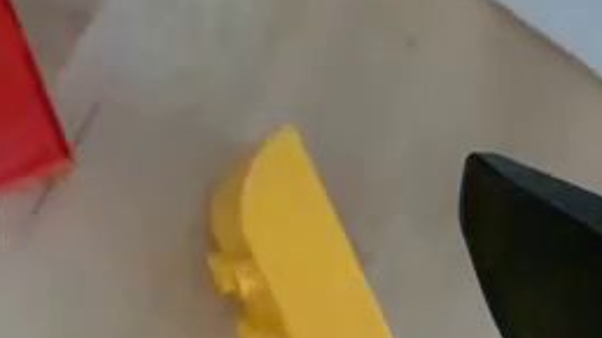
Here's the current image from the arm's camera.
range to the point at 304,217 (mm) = 161
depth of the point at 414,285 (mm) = 201
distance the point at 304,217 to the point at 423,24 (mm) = 76
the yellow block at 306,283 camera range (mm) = 160
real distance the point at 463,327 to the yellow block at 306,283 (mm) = 60
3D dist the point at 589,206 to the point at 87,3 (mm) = 128
